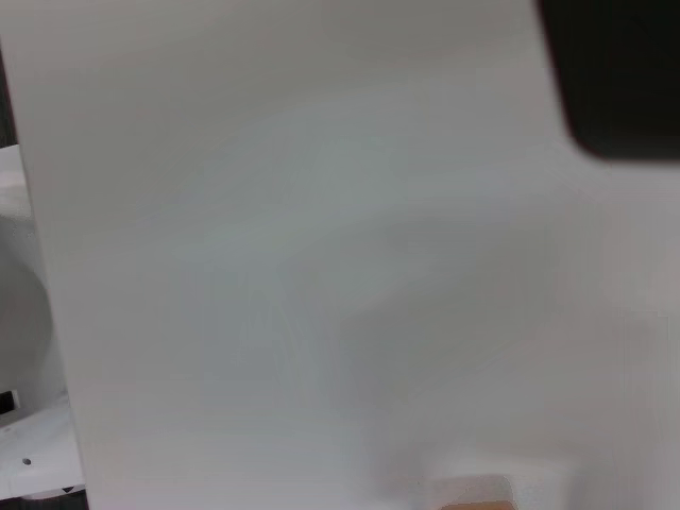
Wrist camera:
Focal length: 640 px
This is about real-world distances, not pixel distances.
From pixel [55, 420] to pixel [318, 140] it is 53.1 cm.
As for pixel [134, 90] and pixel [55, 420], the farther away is pixel [55, 420].
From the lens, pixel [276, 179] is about 19.6 cm away.
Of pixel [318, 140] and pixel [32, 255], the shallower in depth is pixel [318, 140].
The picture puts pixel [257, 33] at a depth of 19.7 cm.
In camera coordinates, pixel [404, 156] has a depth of 19.2 cm.
